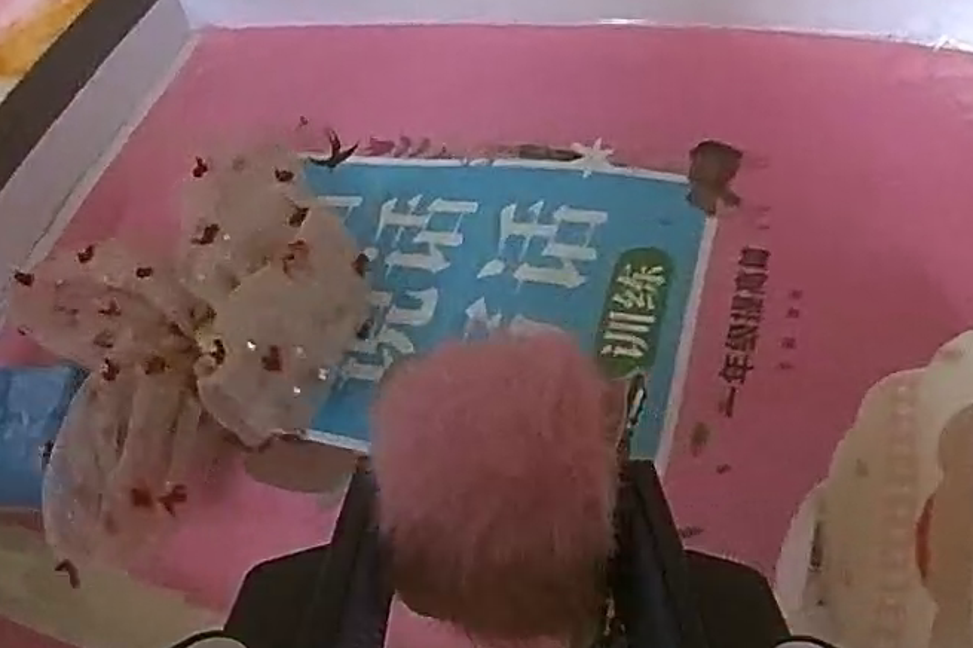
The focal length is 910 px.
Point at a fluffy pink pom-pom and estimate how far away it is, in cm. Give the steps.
Pixel: (487, 437)
Edge pixels: (496, 336), (496, 641)
Size in the image = 641 − 336 = 305 px
Real size ≈ 3.7 cm
Distance = focal length × real size / size in the image = 910 × 3.7 / 305 = 11.0 cm
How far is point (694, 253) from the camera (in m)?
0.201
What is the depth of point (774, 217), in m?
0.205
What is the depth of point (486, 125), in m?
0.246
